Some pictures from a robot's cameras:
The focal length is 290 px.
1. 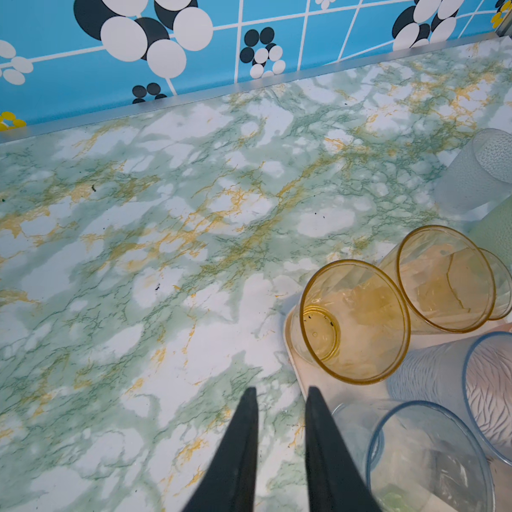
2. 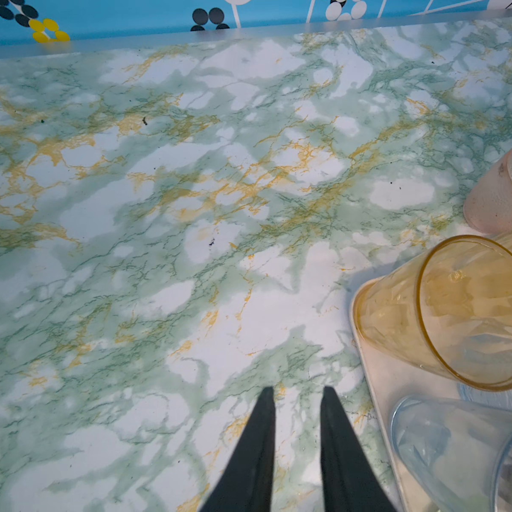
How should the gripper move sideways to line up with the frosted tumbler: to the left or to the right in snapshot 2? right
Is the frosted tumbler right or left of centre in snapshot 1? right
